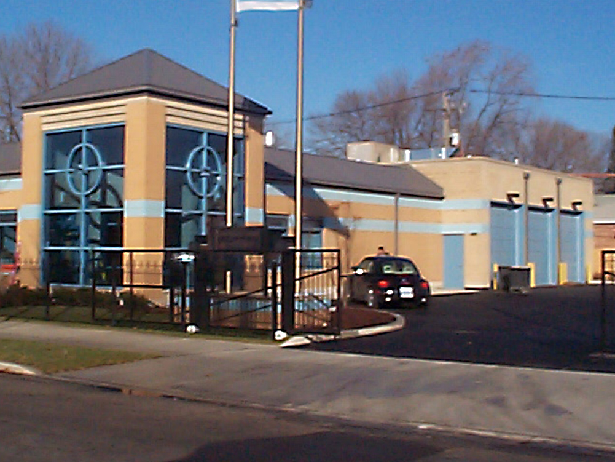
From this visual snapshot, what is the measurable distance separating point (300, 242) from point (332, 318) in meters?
4.06

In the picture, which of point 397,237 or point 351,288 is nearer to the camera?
point 351,288

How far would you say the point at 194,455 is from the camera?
9423 mm

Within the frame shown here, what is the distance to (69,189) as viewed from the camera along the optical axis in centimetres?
2818

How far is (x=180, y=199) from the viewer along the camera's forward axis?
27.5 m

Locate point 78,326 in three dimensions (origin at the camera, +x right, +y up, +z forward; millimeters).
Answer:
(-5376, -2249, 22103)

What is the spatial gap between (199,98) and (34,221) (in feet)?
21.0

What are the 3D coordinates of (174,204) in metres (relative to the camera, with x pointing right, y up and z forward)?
(-3.85, 0.76, 27.29)

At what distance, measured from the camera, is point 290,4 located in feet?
80.9

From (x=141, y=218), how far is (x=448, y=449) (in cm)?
1714

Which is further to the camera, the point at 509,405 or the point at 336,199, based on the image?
the point at 336,199

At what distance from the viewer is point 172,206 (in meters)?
27.2

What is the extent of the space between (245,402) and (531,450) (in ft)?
14.0

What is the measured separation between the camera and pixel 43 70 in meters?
55.4

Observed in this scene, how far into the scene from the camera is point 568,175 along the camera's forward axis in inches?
2144

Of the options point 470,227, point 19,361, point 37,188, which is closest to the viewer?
point 19,361

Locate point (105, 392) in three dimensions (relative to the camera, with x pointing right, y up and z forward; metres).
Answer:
(-2.95, -2.36, 13.78)

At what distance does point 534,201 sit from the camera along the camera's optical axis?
49.8 meters

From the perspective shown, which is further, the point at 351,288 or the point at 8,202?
the point at 8,202

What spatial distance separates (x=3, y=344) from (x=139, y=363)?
3716 millimetres

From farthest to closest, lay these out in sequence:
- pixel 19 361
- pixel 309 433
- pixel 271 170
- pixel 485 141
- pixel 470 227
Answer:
1. pixel 485 141
2. pixel 470 227
3. pixel 271 170
4. pixel 19 361
5. pixel 309 433

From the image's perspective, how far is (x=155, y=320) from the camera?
22.0 metres

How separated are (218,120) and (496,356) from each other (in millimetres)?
14016
